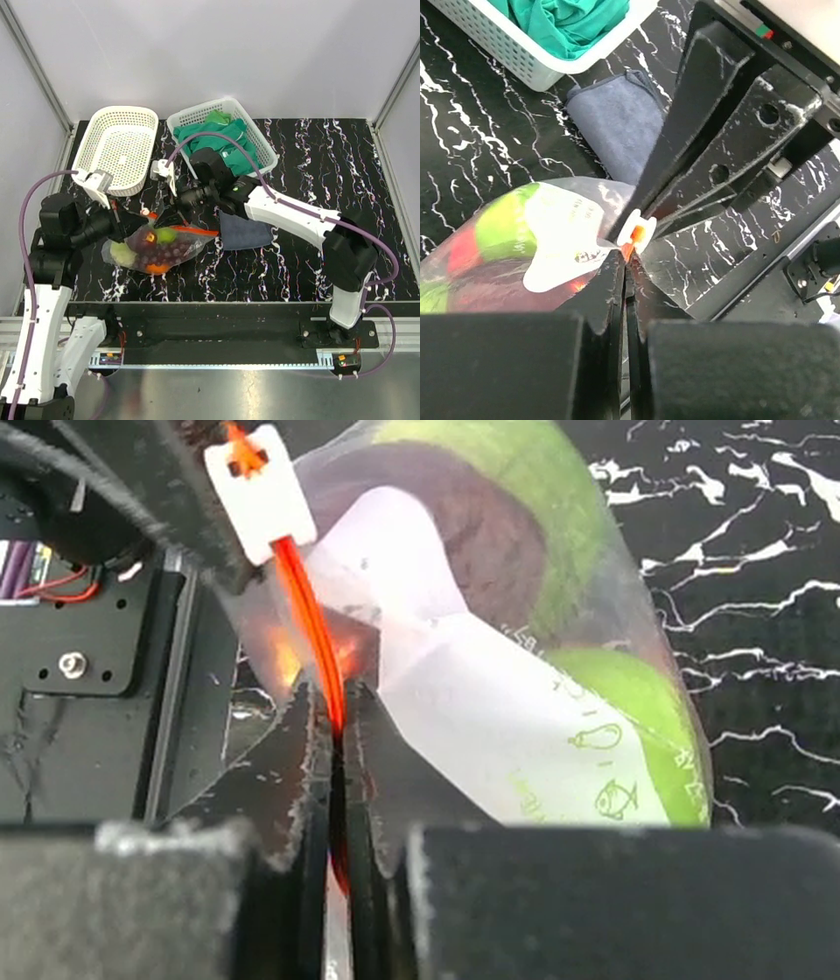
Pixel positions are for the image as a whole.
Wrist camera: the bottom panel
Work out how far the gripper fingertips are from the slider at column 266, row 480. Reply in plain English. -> The distance separating the slider at column 266, row 480 from the fingertips is 53 mm.
